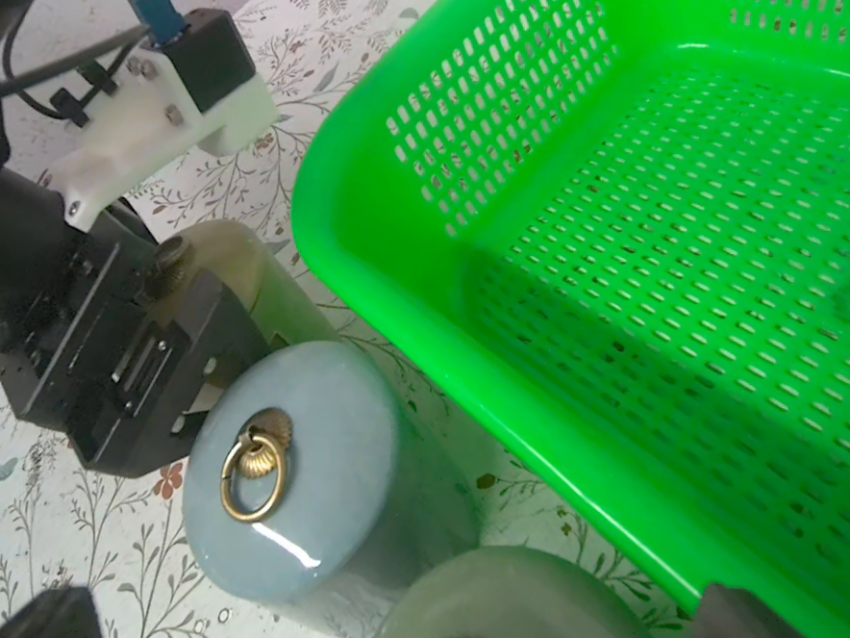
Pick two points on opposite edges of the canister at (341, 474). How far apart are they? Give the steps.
True size ≈ 7.5 cm
Edges: (218, 585), (409, 414)
Size in the image = √((409 − 218)² + (585 − 414)²) = 256 px
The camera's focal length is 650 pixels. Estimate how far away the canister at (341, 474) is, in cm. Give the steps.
Distance = focal length × true size / size in the image = 650 × 7.5 / 256 = 19.0 cm
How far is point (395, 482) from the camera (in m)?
0.196
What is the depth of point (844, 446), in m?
0.223
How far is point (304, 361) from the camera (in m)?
0.225
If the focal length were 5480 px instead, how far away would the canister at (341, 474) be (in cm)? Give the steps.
Distance = focal length × true size / size in the image = 5480 × 7.5 / 256 = 160.5 cm
